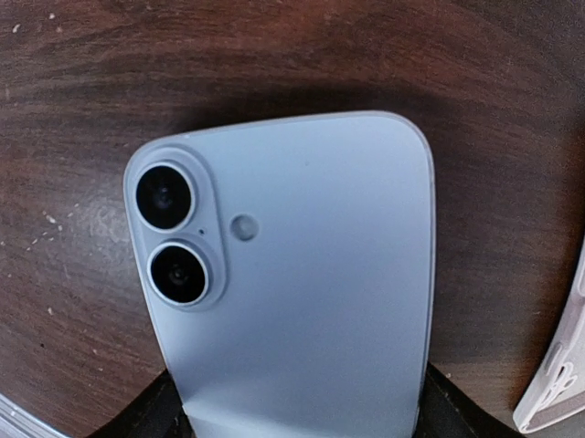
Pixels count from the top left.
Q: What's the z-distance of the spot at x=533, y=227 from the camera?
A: 7.9 cm
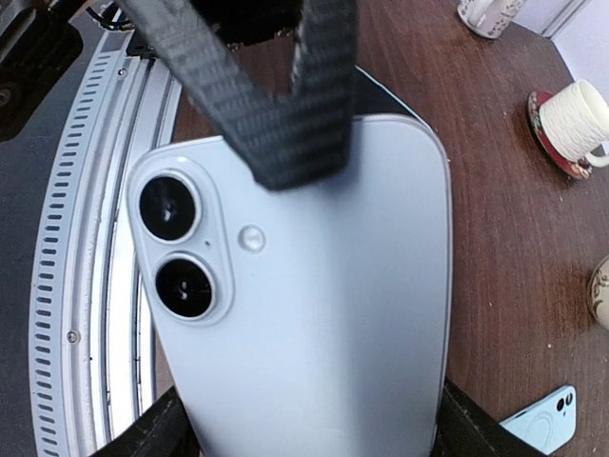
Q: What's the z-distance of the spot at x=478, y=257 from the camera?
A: 30.0 cm
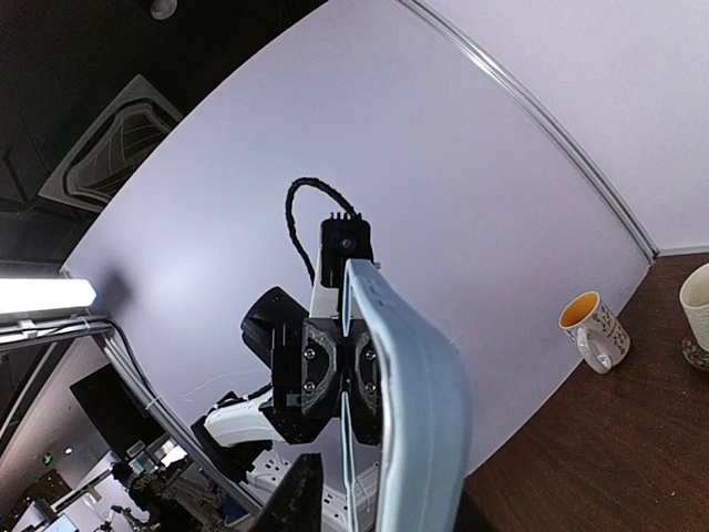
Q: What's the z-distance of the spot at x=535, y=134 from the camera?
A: 72.1 cm
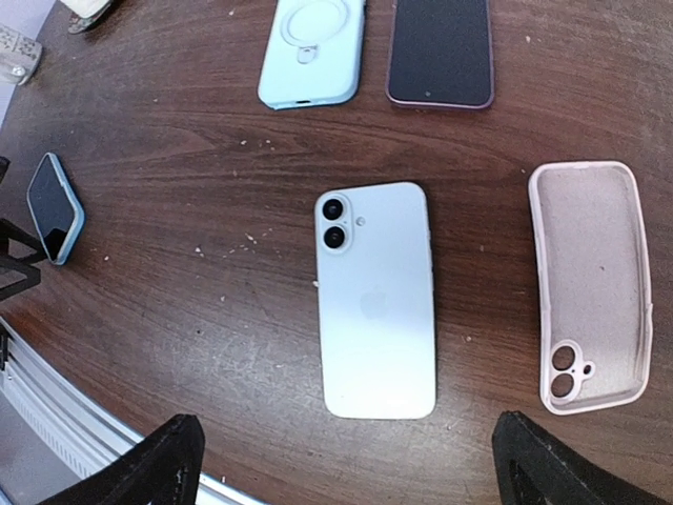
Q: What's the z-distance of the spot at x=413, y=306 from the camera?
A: 20.8 cm
